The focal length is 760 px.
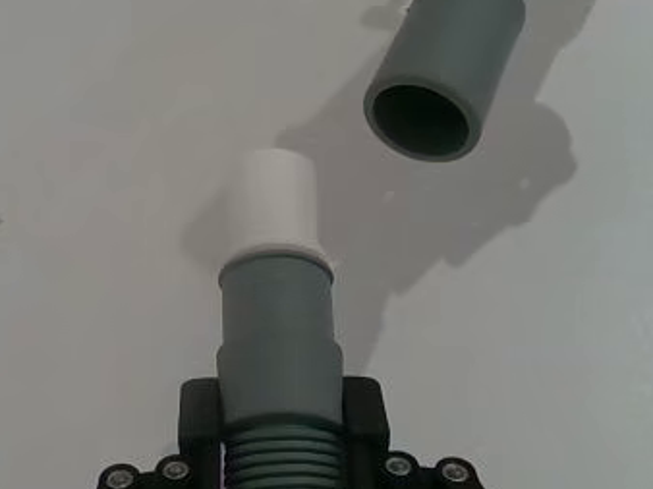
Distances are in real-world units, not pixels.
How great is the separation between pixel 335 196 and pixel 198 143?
0.210 feet

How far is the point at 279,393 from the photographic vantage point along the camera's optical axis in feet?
0.471

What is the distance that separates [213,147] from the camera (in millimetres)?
316

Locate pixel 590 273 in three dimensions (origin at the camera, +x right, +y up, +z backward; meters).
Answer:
(0.091, -0.011, -0.274)

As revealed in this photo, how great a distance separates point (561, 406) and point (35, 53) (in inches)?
10.93

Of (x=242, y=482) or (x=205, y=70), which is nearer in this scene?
(x=242, y=482)

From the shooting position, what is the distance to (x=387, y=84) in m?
0.178

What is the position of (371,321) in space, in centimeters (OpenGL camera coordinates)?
(1.5, -2.7, -26.4)

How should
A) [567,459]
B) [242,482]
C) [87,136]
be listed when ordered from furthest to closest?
[87,136], [567,459], [242,482]

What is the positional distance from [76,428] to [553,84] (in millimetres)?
234

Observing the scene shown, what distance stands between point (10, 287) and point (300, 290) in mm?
167

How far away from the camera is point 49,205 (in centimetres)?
30.0

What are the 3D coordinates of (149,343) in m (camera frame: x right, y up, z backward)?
(-0.062, -0.035, -0.261)

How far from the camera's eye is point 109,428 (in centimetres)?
24.3

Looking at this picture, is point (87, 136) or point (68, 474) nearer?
point (68, 474)

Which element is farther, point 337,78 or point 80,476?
point 337,78

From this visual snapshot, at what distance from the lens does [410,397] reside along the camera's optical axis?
0.247 m

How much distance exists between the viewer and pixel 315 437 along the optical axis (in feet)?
0.468

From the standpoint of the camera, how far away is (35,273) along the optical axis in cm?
28.0

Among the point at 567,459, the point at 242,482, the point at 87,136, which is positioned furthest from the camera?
the point at 87,136

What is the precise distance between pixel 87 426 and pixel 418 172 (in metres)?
0.156

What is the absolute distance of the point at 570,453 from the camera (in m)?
0.232

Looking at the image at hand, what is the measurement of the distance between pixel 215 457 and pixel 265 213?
0.052m
